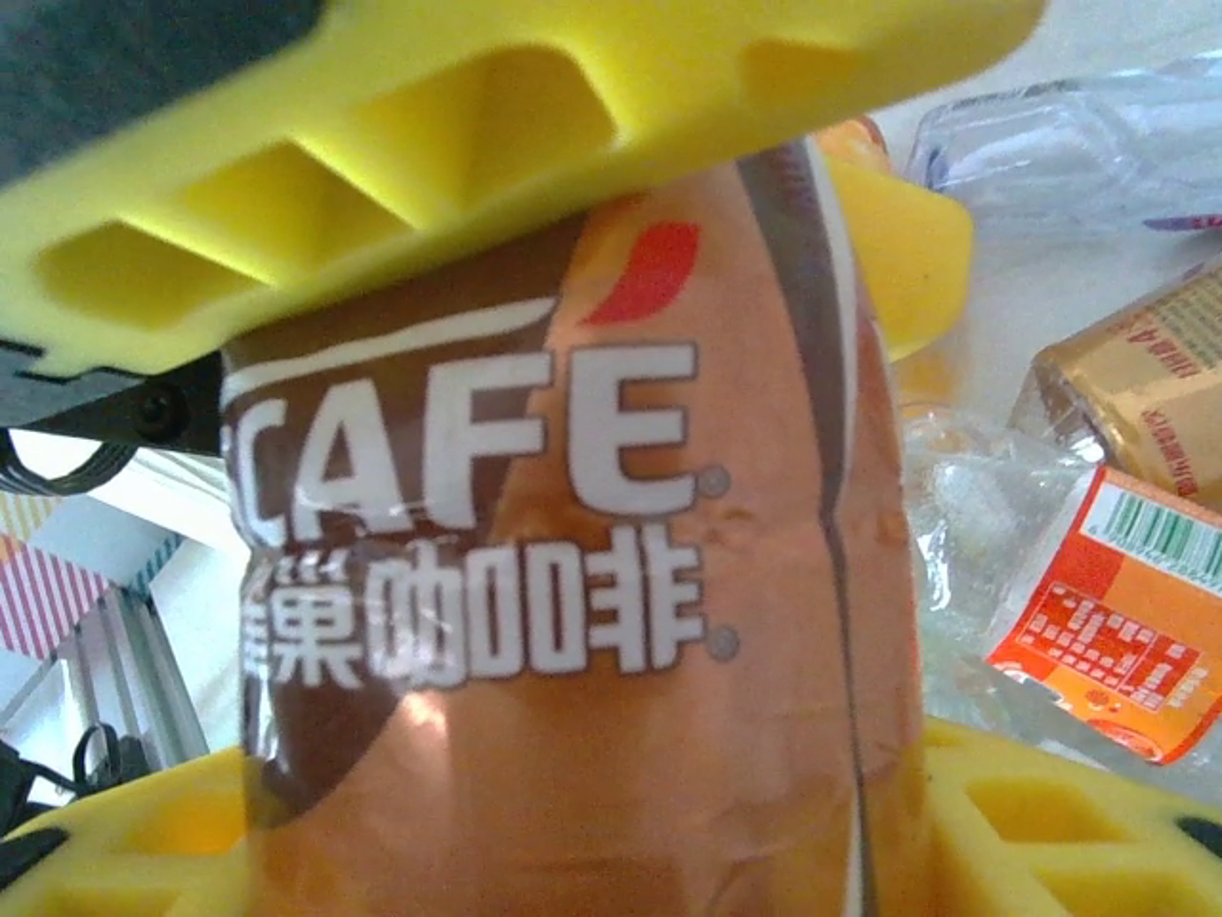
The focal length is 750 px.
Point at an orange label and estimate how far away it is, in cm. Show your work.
Position in the image: (1117, 631)
Edge pixels: (1084, 720), (1206, 513)
Span in the image = √((1206 − 1084)² + (720 − 513)²) = 240 px
Actual span ≈ 5.3 cm
Distance from the camera = focal length × actual span ÷ span in the image = 750 × 5.3 ÷ 240 = 16.6 cm
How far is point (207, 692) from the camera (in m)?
0.479
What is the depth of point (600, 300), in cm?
5.3
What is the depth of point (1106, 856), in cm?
5.7
